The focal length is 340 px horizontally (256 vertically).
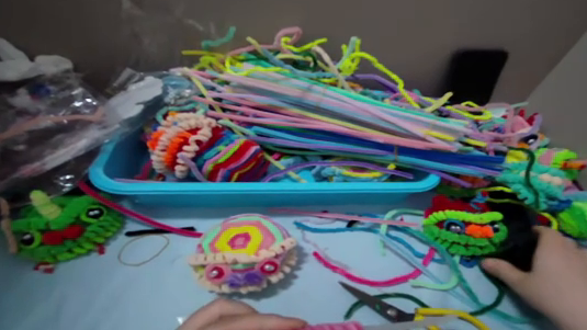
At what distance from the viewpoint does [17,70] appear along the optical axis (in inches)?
18.24

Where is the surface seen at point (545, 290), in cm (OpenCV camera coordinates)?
(21.5, 14.2, 26.6)

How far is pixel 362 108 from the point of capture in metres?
0.398

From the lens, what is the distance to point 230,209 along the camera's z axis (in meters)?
0.408

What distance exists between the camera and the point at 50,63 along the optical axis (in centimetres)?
48.7

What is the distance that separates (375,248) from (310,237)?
0.073 m

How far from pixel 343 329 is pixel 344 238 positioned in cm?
17.3

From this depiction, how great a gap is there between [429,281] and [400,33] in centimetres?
109.3

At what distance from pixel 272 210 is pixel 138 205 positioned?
0.149 meters

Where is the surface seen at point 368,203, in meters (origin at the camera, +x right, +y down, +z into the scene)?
(0.096, 0.064, 0.415)

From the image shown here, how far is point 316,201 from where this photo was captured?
41.4cm

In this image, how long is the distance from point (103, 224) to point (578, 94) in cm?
64.3

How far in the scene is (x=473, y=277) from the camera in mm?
349

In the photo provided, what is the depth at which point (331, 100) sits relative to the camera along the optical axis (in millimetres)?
405

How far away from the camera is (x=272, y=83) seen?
425 mm

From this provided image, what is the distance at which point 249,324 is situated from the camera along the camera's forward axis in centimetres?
19.4

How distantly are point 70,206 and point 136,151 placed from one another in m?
0.104

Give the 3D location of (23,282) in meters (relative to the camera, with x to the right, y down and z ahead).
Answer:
(-0.238, 0.141, 0.341)
